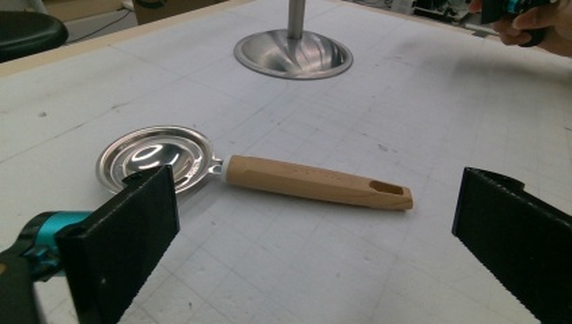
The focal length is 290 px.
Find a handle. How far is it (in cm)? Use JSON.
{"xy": [278, 177], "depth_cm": 18.3}
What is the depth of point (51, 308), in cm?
13.3
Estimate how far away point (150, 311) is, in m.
0.14
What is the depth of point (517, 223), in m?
0.07
